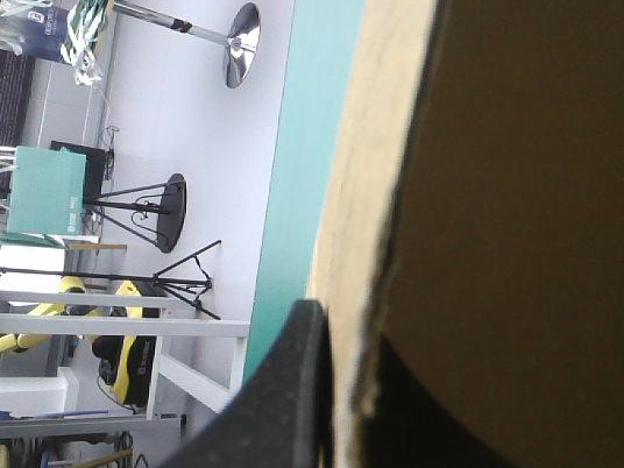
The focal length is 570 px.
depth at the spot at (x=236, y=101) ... 277cm.
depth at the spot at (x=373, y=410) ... 8cm.
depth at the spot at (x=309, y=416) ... 8cm.
